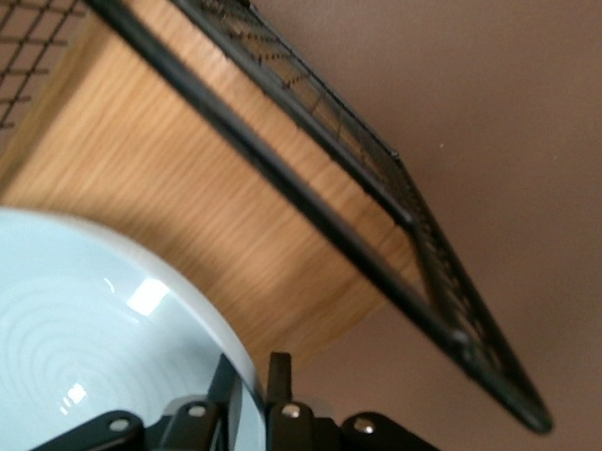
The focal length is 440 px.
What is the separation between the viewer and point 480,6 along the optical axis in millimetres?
276

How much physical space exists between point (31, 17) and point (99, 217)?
0.749 feet

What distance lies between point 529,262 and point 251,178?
259mm

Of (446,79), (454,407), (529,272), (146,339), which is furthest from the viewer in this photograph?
(454,407)

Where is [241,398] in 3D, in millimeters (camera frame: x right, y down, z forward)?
(-21, 61, 154)

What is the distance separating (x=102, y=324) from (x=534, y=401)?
152mm

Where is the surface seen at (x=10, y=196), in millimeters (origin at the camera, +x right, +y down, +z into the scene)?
(-117, -12, 172)

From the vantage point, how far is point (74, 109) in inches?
6.14

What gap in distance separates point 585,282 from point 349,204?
0.275 metres

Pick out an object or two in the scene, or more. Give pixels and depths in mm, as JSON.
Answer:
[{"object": "plate", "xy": [49, 335], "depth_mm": 179}]

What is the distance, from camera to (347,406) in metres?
0.394

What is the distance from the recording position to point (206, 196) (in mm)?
163

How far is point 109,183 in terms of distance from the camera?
0.165 metres

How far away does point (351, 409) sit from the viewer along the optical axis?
0.395 m

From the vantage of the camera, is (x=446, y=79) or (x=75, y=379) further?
(x=446, y=79)

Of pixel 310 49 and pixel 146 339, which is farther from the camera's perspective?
pixel 310 49

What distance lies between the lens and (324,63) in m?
0.297

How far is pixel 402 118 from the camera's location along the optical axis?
30.4cm
